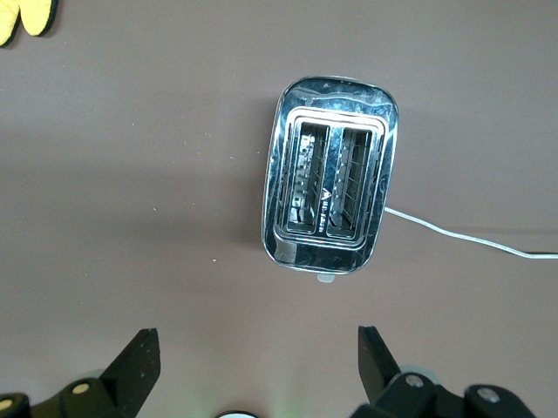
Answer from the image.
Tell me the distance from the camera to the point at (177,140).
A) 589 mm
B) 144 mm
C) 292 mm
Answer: A)
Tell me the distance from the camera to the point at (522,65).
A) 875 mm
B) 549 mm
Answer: B)
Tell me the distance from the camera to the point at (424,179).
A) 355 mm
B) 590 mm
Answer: B)
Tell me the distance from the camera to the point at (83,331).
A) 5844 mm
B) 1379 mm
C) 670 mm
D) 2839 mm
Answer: C)
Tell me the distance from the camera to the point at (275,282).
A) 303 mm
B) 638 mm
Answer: B)
